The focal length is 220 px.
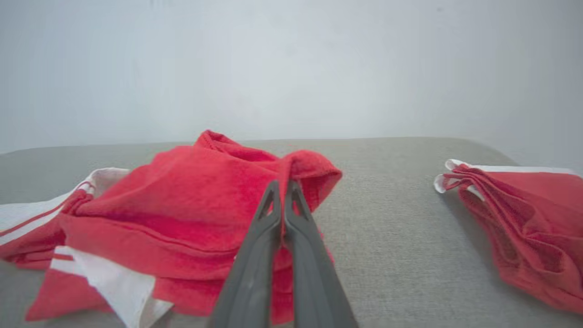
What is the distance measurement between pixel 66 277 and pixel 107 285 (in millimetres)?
36

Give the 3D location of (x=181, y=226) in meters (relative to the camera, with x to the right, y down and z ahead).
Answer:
(-0.067, 0.039, 0.137)

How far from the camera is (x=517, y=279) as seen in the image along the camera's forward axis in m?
0.136

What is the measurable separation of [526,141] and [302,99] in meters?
0.511

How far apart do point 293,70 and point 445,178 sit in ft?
1.149

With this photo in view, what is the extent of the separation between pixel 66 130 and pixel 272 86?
23.07 inches

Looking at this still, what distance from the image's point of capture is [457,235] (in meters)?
0.194

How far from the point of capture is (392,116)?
49.1cm

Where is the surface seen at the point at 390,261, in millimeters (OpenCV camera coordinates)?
(78, 77, 175)

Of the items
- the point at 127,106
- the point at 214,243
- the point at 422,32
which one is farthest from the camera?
the point at 127,106

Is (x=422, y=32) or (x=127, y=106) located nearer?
(x=422, y=32)

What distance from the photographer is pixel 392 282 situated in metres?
0.162

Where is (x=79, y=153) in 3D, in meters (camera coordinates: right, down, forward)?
(-0.338, -0.016, 0.346)

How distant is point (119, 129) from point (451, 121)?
2.619 feet

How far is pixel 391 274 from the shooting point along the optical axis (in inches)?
6.57

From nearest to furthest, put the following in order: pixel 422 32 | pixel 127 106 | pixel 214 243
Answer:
pixel 214 243
pixel 422 32
pixel 127 106

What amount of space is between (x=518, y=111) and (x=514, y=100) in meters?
0.029

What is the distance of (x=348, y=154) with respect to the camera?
1.045ft

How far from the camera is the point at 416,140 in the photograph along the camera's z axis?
0.366 m

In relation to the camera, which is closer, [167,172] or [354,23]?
[167,172]

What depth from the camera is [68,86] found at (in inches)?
20.64

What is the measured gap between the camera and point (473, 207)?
197 mm

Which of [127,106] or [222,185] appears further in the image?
[127,106]
